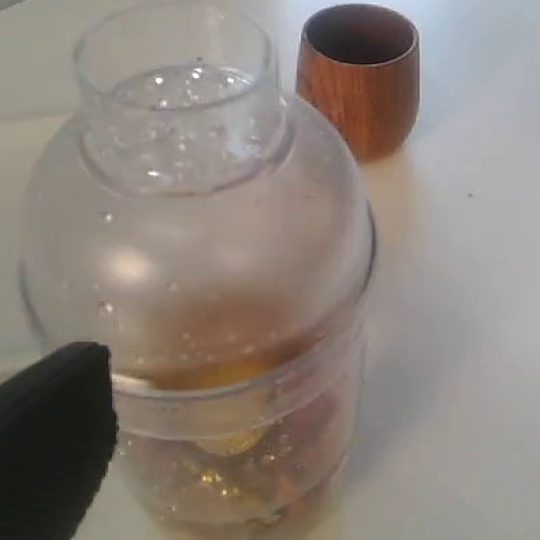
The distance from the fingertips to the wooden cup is 10.4 in.
